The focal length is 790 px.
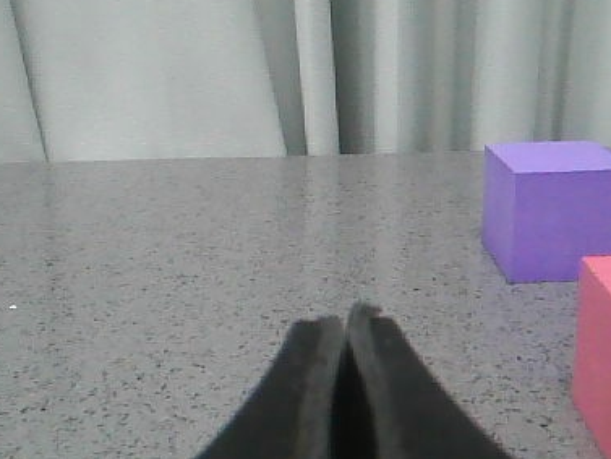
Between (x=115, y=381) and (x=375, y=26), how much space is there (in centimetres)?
40.2

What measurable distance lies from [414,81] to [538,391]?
1.273 feet

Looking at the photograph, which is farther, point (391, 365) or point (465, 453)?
point (391, 365)

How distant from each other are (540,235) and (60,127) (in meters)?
0.425

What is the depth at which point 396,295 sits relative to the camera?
1.312 feet

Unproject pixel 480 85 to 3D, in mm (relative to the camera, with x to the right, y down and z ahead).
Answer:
(147, -121, 659)

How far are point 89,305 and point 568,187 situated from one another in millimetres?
245

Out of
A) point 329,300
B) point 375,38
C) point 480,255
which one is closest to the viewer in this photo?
point 329,300

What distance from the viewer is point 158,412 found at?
1.020 ft

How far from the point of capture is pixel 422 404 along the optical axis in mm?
90

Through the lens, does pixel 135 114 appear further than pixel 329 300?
Yes

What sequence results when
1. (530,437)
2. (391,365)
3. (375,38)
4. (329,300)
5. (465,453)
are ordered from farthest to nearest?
1. (375,38)
2. (329,300)
3. (530,437)
4. (391,365)
5. (465,453)

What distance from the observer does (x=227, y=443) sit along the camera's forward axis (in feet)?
0.272

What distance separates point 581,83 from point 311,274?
37.4 cm

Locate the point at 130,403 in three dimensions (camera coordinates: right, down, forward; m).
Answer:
(-0.068, 0.067, 0.318)

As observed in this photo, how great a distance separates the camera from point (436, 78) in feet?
2.174

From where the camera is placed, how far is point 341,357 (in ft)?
0.359

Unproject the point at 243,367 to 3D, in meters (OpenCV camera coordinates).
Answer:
(-0.026, 0.058, 0.339)

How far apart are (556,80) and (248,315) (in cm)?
42.5

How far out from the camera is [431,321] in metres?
0.372

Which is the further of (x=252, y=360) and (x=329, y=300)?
(x=329, y=300)

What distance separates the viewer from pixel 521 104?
25.84 inches

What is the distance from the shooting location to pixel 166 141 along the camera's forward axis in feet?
2.180
